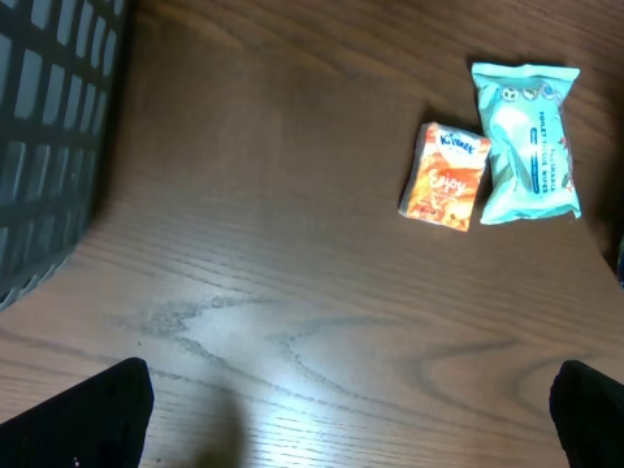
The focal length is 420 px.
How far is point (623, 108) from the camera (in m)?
0.36
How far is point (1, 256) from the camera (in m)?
0.17
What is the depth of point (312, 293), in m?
0.34
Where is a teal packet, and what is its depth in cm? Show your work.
Pixel: (523, 91)
Edge pixels: (525, 65), (527, 218)
Apparent span = √((527 − 525)² + (218 − 65)²) = 153 px
Physical span ≈ 11.8 cm
Depth = focal length × physical span ÷ apparent span = 420 × 11.8 ÷ 153 = 32.4 cm
